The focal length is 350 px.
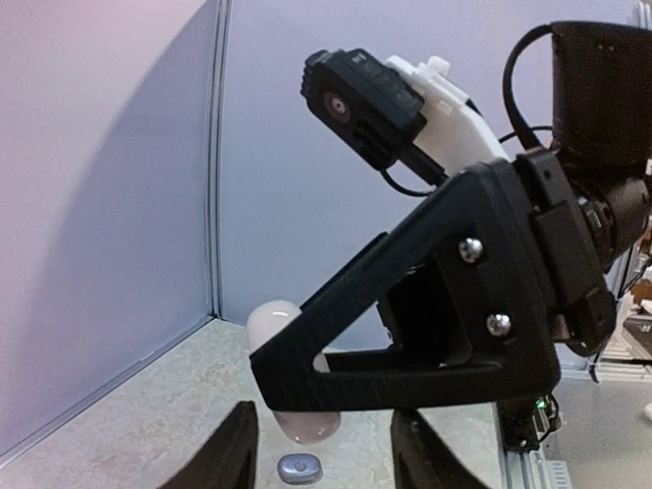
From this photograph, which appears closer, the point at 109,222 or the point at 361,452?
the point at 361,452

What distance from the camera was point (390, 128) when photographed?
126 millimetres

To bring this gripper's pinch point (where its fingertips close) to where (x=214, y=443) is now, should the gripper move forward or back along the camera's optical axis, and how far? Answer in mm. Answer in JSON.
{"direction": "back", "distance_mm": 24}

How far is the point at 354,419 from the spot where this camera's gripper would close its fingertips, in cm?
53.9

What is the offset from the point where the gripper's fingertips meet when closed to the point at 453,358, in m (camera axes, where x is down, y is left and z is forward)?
(-0.003, -0.055, 0.042)

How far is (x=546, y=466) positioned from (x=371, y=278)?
60.6 centimetres

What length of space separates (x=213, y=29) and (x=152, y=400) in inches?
34.41

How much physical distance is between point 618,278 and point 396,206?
1.847ft

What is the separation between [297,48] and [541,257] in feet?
2.63

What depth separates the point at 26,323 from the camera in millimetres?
407

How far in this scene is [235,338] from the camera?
2.622 feet

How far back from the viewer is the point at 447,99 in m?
0.12

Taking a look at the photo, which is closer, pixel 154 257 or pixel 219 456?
pixel 219 456

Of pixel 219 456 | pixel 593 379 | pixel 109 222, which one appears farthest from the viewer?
pixel 593 379

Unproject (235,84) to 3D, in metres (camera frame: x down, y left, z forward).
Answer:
(-0.394, 0.221, 0.801)

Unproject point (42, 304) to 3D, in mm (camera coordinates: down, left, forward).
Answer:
(106, 464, 437)

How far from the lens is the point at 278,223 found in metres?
0.84

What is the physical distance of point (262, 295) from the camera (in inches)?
35.66

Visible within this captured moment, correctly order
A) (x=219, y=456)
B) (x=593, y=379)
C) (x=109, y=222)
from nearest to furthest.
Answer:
(x=219, y=456), (x=109, y=222), (x=593, y=379)

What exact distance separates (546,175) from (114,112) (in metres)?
0.68

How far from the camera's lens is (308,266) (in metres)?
0.84

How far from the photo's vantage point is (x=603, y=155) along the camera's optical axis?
116 mm

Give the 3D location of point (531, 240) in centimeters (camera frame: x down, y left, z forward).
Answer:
(0.0, -5.5, 8.1)

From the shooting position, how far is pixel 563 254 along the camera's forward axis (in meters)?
0.08

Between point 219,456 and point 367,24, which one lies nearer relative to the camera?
point 219,456

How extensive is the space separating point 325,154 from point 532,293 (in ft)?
2.38

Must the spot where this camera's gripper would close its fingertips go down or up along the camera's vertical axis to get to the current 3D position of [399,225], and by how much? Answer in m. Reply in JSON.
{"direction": "up", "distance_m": 0.056}
